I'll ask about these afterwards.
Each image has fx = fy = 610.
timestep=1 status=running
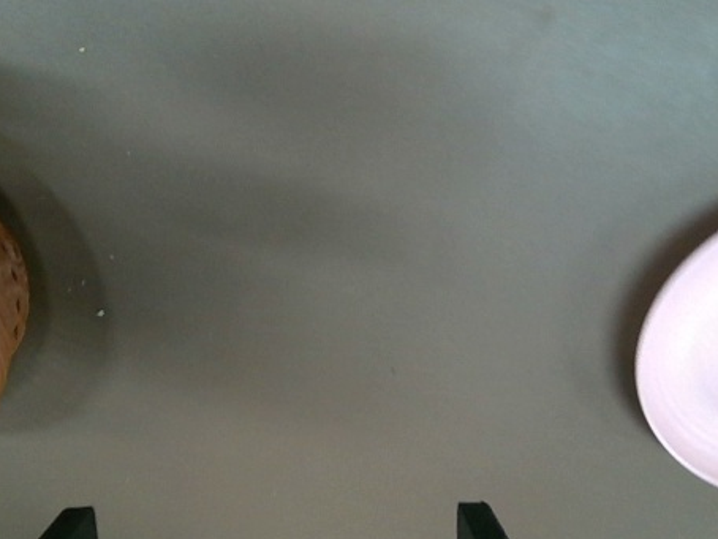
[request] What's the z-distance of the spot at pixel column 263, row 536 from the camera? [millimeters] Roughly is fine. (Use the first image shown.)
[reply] 483 millimetres
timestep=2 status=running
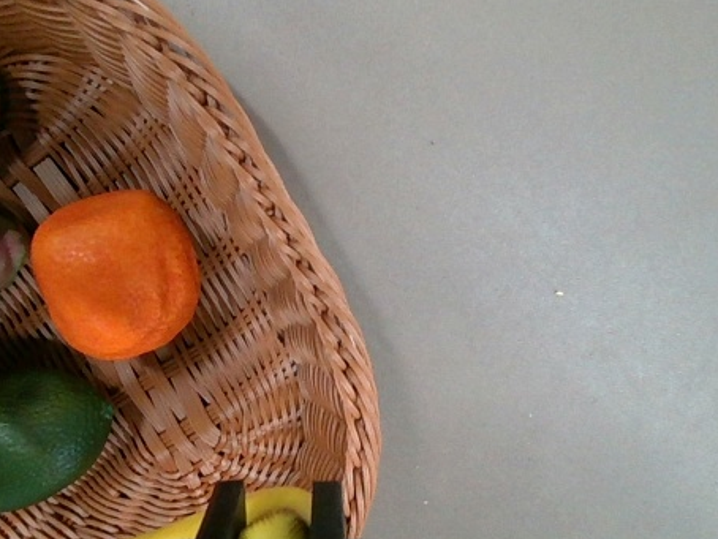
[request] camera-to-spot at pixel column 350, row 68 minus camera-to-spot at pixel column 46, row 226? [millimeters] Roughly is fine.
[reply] 54 millimetres
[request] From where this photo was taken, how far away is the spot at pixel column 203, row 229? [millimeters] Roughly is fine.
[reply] 304 millimetres
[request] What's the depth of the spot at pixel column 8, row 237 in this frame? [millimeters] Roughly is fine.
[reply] 277 millimetres
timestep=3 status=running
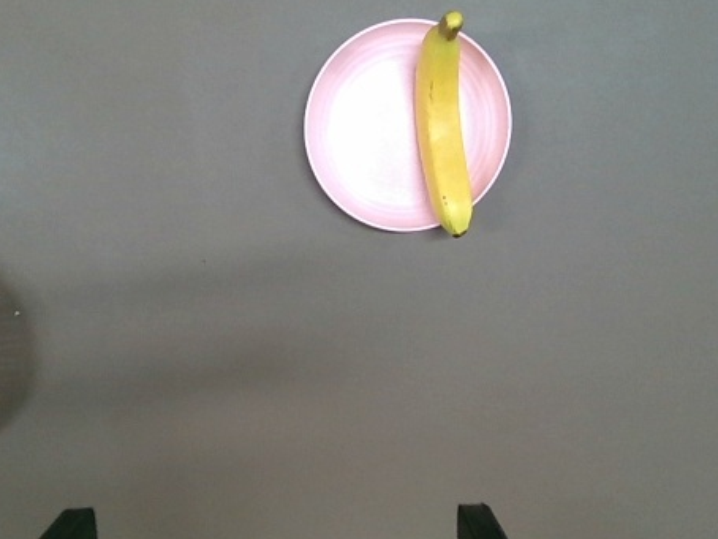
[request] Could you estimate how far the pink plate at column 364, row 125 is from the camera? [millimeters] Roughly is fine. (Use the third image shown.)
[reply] 609 millimetres
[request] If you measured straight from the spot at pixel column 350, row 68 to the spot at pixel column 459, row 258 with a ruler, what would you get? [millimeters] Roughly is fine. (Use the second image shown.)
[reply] 108 millimetres
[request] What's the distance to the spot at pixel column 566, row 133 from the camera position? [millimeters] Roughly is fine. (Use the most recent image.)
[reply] 625 millimetres
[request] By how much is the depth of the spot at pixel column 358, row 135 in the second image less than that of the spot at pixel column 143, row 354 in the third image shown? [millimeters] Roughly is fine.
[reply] 343 millimetres
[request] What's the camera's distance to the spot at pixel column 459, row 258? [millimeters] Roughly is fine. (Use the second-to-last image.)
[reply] 315 millimetres
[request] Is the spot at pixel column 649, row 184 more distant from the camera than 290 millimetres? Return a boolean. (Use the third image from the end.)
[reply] true
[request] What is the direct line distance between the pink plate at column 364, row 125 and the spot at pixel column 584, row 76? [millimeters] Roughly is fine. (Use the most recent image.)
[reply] 219 millimetres
